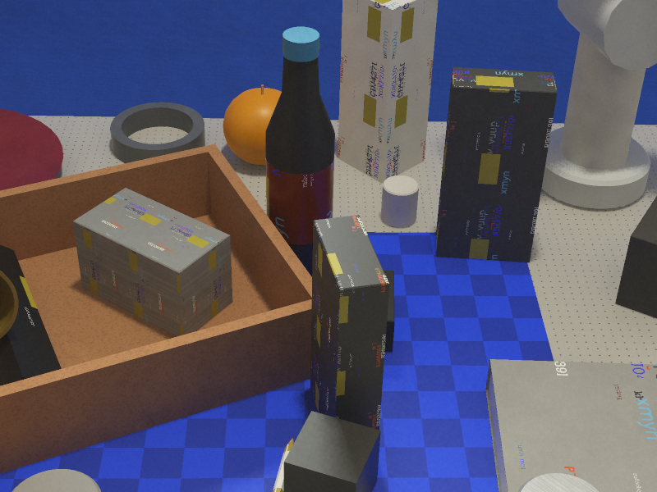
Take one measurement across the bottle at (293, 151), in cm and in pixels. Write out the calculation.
Physical span ≈ 5.8 cm
Edge pixels: (266, 151), (333, 151)
Span in the image = 333 − 266 = 67 px
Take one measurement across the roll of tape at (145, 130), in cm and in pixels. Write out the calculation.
Physical span ≈ 10.1 cm
Edge pixels: (111, 138), (202, 118)
Span in the image = √((202 − 111)² + (138 − 118)²) = 93 px
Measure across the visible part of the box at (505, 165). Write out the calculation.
Physical span ≈ 8.8 cm
Edge pixels: (444, 159), (543, 169)
Span in the image = √((543 − 444)² + (169 − 159)²) = 100 px
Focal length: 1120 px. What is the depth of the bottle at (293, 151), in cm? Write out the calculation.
Depth = focal length × physical span ÷ span in the image = 1120 × 5.8 ÷ 67 = 97.0 cm
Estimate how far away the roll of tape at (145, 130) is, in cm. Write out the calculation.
Depth = focal length × physical span ÷ span in the image = 1120 × 10.1 ÷ 93 = 121.6 cm
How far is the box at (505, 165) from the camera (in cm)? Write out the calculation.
Depth = focal length × physical span ÷ span in the image = 1120 × 8.8 ÷ 100 = 98.6 cm
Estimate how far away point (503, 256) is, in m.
1.052
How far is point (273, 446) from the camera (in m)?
0.861
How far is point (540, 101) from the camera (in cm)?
95.2
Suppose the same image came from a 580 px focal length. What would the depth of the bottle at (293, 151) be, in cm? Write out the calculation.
Depth = focal length × physical span ÷ span in the image = 580 × 5.8 ÷ 67 = 50.2 cm
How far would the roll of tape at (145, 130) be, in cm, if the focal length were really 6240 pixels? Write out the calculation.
Depth = focal length × physical span ÷ span in the image = 6240 × 10.1 ÷ 93 = 677.7 cm
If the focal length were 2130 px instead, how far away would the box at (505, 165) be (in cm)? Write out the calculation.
Depth = focal length × physical span ÷ span in the image = 2130 × 8.8 ÷ 100 = 187.4 cm
